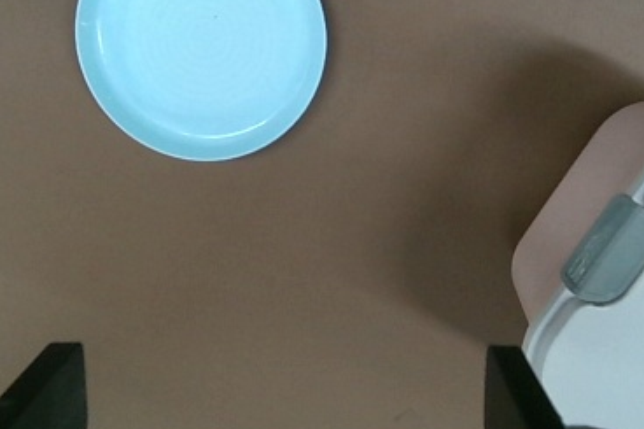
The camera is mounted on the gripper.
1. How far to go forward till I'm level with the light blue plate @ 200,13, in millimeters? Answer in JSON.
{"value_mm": 356}
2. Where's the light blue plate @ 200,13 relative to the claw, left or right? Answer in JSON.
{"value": "left"}
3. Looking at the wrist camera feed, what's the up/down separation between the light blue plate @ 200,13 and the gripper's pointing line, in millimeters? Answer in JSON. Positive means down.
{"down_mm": -116}
